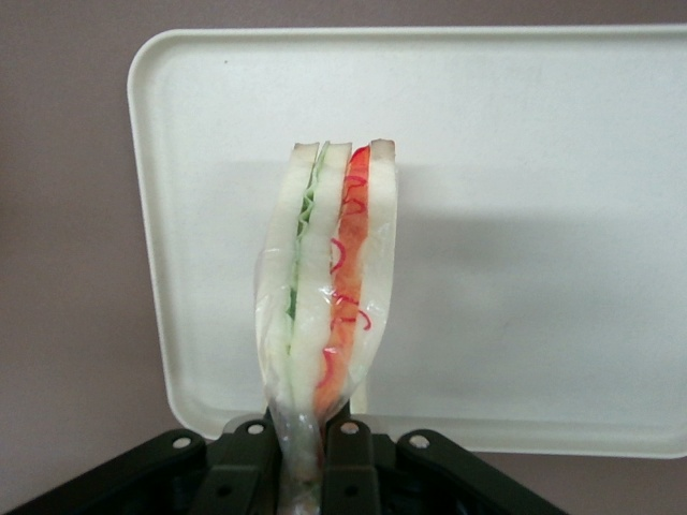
the wrapped sandwich at 329,290 observed depth	13.6 cm
pixel 193,211 depth (from camera)	26.4 cm
pixel 337,126 depth from viewpoint	24.5 cm
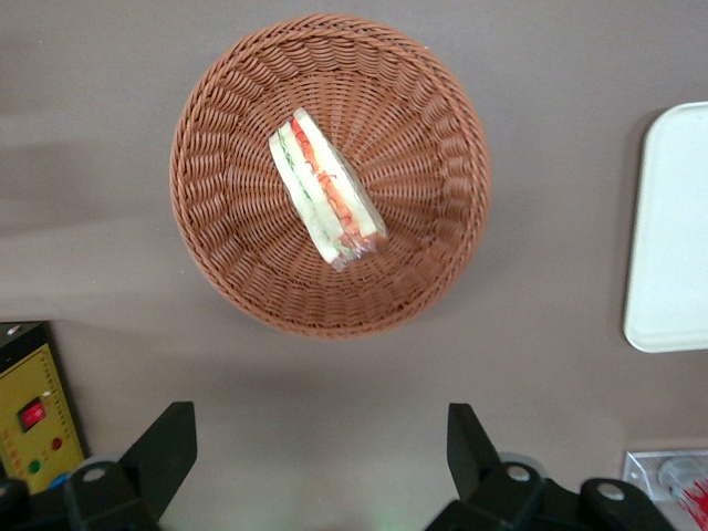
the cream tray at 668,233 observed depth	45.0 cm
the yellow-panelled box at 33,426 depth (from camera)	47.0 cm
the sandwich at 325,191 depth from viewpoint	34.8 cm
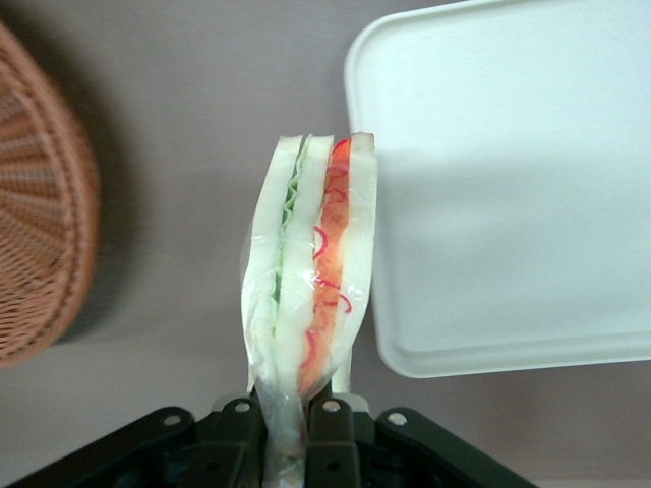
the sandwich at 310,275 observed depth	13.7 cm
pixel 169,386 depth (from camera)	36.0 cm
pixel 256,136 depth from viewpoint	27.9 cm
